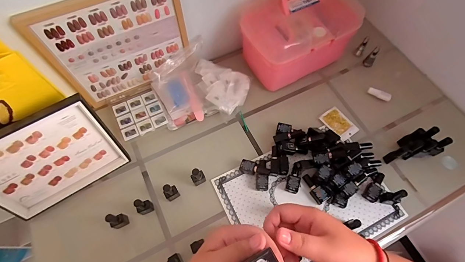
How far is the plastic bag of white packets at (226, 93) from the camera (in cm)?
78.9
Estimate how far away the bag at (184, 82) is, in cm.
75.2
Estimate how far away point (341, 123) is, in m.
0.742
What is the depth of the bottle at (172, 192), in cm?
63.2
